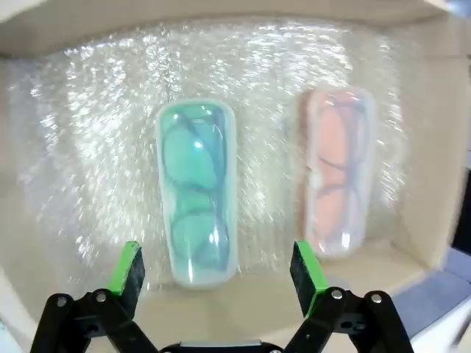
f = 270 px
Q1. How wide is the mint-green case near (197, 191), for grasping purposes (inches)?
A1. 2.5 in

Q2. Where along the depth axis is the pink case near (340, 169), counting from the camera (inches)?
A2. 8.6 in

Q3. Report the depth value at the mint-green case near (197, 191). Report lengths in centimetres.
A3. 20.1 cm

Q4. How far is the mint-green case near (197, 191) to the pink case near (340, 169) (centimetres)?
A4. 12.2 cm

